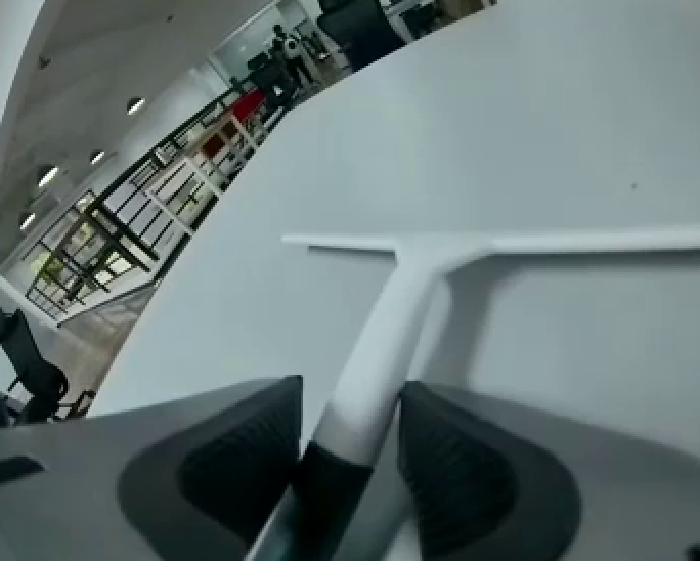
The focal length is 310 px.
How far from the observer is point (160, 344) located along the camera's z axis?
269 mm

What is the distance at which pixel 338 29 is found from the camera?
1798 millimetres

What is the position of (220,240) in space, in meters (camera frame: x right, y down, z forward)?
(-0.155, -0.045, 0.351)

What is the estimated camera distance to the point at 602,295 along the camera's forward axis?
0.320 feet

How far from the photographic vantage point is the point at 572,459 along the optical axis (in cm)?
7.7

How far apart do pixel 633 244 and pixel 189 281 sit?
0.370 meters

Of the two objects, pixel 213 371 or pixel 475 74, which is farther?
pixel 475 74

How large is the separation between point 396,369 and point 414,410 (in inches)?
0.67

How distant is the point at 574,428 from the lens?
8.8cm

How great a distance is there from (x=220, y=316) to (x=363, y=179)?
16.6cm

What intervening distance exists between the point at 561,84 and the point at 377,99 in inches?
10.49

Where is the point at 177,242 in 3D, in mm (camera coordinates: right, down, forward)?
(-1901, -372, 3135)

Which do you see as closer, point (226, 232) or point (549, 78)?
point (549, 78)

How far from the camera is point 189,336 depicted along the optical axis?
24.8 centimetres

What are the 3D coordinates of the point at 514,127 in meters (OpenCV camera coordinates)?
(0.117, -0.105, 0.185)

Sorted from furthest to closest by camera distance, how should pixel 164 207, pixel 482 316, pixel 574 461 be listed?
pixel 164 207 → pixel 482 316 → pixel 574 461

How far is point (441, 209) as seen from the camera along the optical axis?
17.7 cm

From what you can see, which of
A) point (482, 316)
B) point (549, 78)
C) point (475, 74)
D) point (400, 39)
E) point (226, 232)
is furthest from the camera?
point (400, 39)

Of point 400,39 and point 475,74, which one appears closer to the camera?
point 475,74

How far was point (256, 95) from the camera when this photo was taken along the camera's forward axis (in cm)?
382.0

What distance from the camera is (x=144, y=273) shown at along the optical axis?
9.978 ft

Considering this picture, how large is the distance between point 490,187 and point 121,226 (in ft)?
11.447

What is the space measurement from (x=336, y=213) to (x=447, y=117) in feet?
0.444
